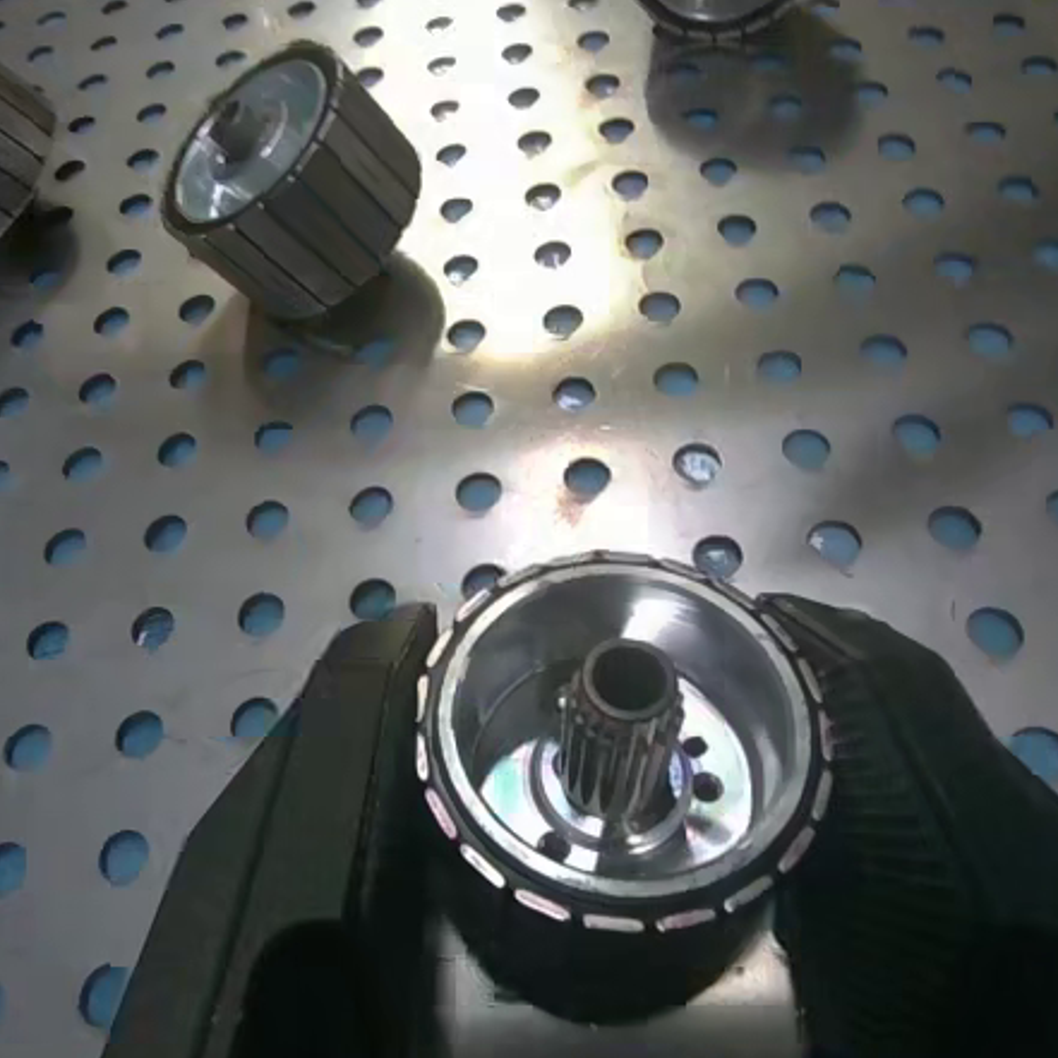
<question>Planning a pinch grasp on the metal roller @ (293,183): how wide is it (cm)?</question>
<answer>about 3.6 cm</answer>
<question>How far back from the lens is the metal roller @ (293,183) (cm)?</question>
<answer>about 13.2 cm</answer>
